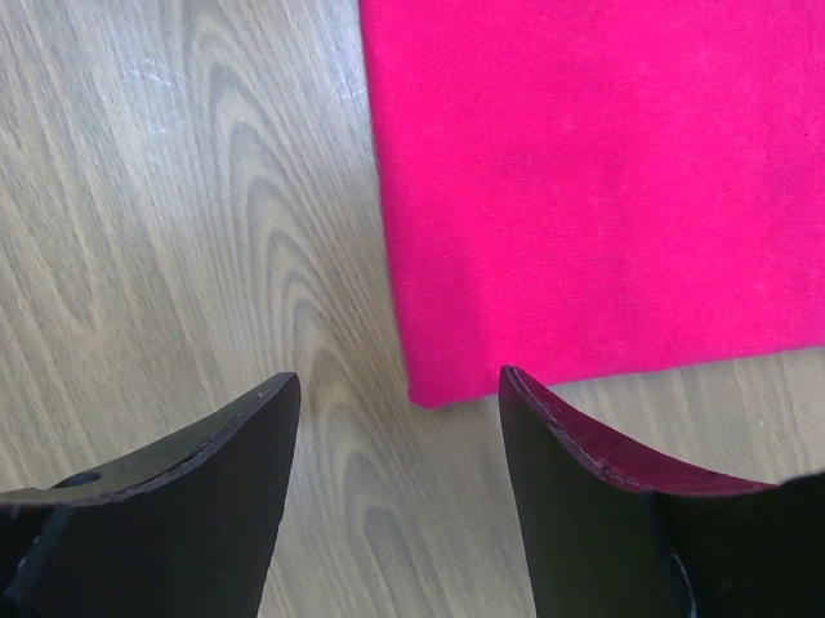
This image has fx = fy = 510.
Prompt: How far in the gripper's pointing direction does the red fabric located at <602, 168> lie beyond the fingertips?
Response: 0.075 metres.

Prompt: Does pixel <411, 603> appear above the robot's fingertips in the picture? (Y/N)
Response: N.

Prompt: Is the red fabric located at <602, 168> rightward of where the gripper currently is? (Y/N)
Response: Y.

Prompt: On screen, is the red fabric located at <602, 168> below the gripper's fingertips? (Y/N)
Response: N.

